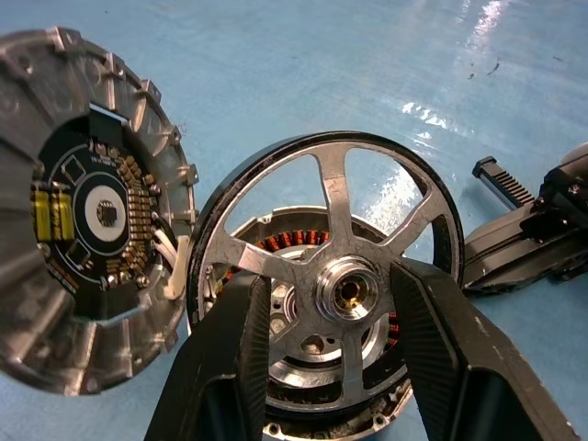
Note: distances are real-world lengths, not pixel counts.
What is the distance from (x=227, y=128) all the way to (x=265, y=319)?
0.608 feet

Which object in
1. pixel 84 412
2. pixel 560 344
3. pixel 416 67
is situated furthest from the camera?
pixel 416 67

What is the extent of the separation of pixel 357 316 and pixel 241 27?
30.5 cm

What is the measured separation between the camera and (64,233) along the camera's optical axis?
9.0 centimetres

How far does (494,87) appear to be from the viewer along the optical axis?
0.298 meters

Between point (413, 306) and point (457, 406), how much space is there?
0.90 inches

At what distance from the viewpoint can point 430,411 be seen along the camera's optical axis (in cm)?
7.5

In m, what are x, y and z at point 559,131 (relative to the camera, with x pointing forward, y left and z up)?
(0.272, -0.201, 0.071)

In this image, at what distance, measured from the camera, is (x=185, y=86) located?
269 millimetres

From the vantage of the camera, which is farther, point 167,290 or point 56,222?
point 167,290

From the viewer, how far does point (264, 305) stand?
0.090 meters

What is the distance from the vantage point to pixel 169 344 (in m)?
0.104

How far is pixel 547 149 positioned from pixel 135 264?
284 millimetres

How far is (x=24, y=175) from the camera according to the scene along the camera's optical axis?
0.078 metres

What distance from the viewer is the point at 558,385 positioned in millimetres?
167

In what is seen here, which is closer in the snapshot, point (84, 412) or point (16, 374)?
point (16, 374)

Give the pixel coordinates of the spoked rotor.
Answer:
(323, 206)

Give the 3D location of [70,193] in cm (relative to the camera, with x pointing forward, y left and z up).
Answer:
(9.1, 5.7, 0.8)
